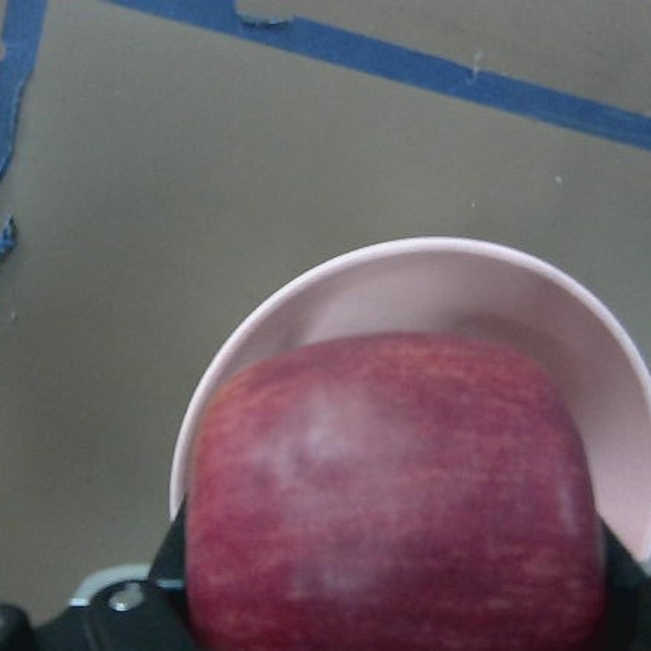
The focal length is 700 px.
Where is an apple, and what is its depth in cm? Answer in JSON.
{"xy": [394, 524], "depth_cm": 10.5}
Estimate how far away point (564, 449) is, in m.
0.117
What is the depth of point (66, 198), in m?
0.198
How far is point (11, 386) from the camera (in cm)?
20.3
